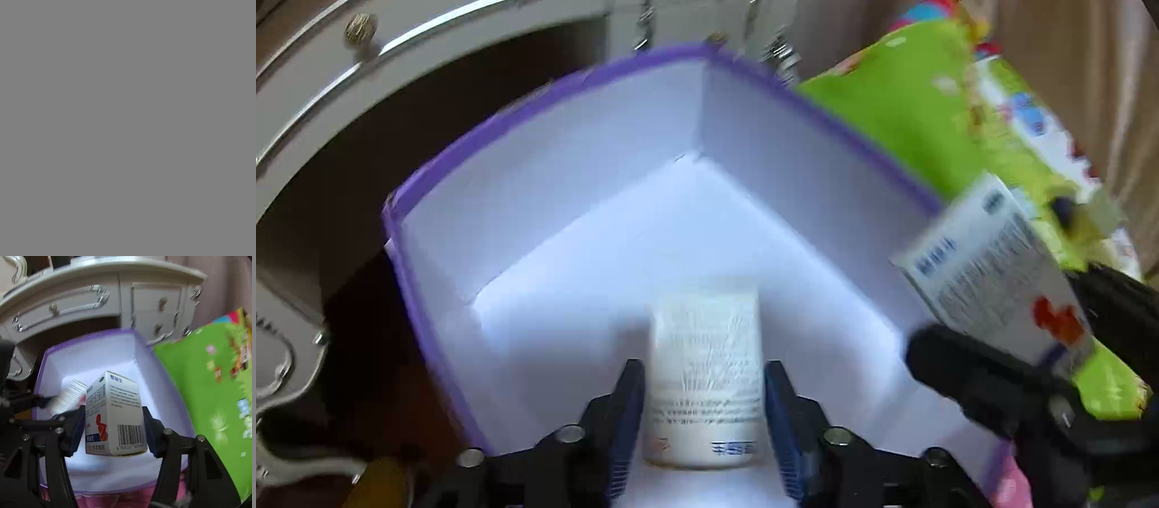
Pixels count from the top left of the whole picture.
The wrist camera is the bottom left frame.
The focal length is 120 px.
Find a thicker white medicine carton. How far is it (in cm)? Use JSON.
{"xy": [118, 407], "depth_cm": 9.0}
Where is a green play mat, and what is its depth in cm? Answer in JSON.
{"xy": [209, 382], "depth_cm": 14.1}
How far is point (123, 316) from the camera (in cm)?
35.1
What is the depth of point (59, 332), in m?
0.427
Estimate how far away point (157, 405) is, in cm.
21.7
